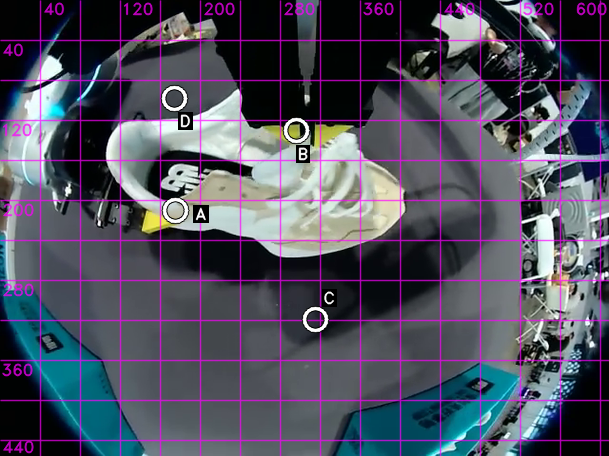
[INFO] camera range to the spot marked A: 12.5 cm
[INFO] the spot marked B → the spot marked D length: 27.7 cm
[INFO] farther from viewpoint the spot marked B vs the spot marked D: the spot marked D
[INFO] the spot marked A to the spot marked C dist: 18.0 cm
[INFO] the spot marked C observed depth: 21.0 cm
